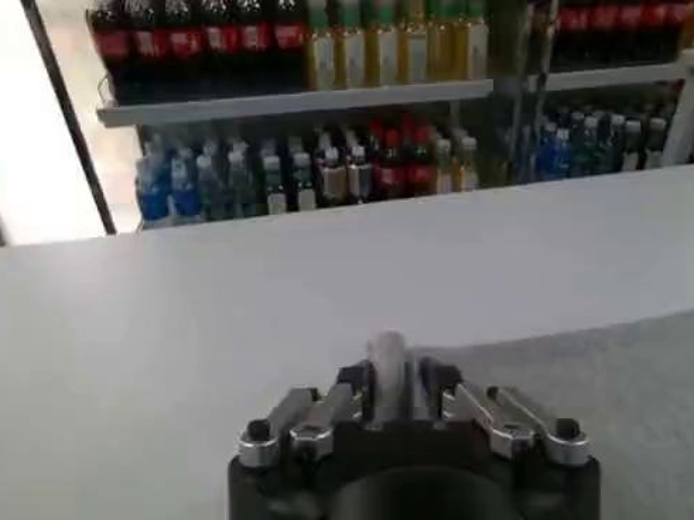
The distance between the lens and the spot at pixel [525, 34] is 0.985 metres.
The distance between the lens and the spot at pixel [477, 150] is 1.233 metres.
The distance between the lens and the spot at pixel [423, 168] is 1.160 metres.
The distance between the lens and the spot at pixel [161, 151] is 1.113 metres.
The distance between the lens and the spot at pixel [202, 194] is 1.122 metres.
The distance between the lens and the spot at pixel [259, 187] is 1.157 metres.
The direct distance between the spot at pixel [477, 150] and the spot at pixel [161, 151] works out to 0.790 metres.
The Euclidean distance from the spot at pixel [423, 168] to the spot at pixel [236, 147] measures 0.451 metres.
